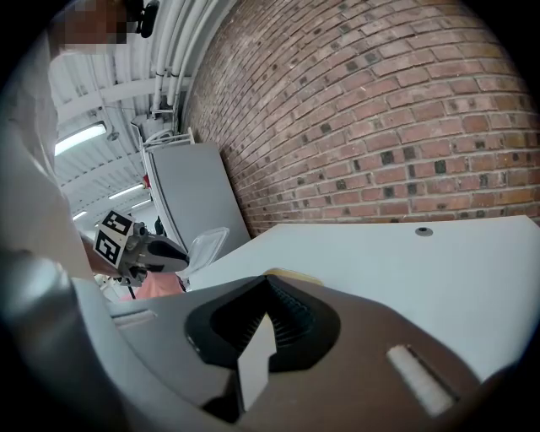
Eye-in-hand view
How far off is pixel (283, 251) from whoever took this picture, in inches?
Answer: 19.1
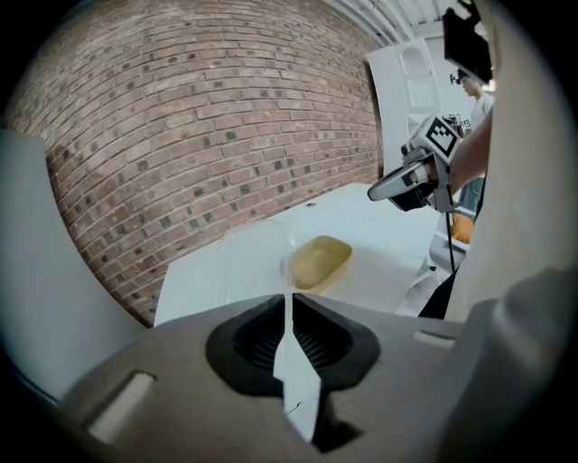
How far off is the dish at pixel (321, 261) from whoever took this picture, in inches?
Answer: 13.7
